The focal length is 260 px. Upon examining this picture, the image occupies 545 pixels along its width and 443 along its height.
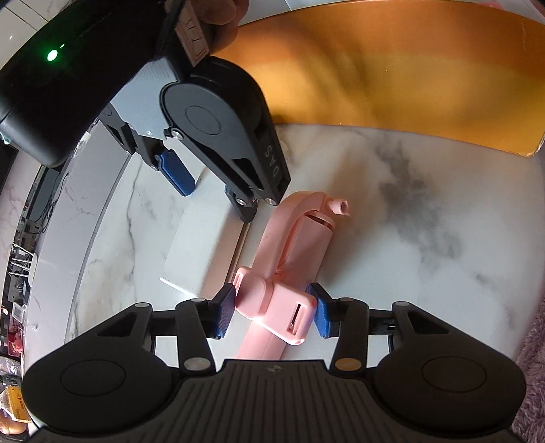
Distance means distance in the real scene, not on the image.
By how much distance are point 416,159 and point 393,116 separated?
0.037m

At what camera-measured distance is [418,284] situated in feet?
0.427

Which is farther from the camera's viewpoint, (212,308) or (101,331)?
(212,308)

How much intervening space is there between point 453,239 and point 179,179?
19.9cm

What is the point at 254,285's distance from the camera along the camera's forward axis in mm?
128

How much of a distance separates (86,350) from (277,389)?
0.057 m

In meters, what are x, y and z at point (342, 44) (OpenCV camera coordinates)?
(0.043, -0.110, 0.126)

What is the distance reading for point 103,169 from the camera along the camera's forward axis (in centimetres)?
119.5

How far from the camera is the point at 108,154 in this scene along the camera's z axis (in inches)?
47.62

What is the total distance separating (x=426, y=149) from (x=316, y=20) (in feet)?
0.384

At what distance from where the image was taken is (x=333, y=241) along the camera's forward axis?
168mm

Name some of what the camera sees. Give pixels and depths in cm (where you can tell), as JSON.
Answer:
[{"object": "white box", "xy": [200, 253]}, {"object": "large gold-orange board", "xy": [393, 73], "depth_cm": 13.0}, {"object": "marble table", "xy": [410, 222], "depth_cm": 14.5}, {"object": "pink selfie stick", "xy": [294, 239], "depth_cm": 13.8}]

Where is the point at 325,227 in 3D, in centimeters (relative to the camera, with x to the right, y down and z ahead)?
(3.1, 0.4, 14.5)

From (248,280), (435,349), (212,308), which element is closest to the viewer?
(435,349)

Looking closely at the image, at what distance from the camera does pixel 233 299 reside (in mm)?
129

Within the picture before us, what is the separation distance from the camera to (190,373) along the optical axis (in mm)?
56

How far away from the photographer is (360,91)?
0.518 ft

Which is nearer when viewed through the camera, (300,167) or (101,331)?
(101,331)
